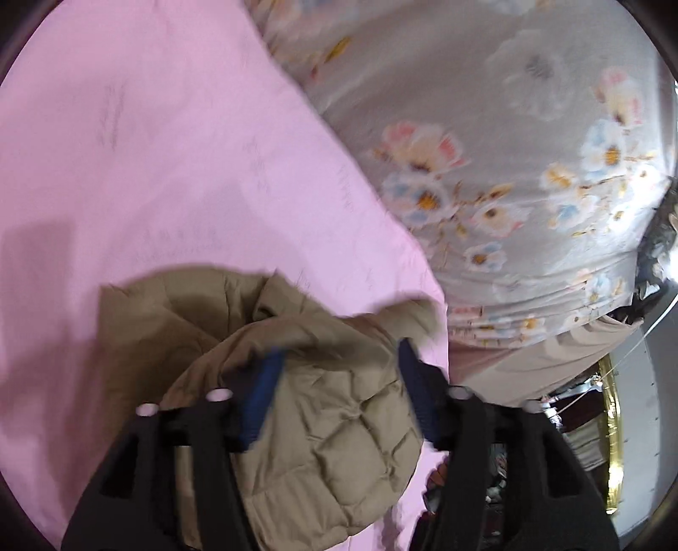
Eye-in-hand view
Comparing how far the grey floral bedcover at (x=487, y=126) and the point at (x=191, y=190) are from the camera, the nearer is the point at (x=191, y=190).
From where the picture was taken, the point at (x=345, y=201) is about 523 mm away.
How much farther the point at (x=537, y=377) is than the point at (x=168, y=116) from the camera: 842 mm.
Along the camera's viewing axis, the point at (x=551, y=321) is 875 mm out.
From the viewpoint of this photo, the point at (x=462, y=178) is 584 mm away.
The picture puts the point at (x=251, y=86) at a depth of 325 mm.
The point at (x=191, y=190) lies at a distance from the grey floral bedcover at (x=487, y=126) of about 580 mm.
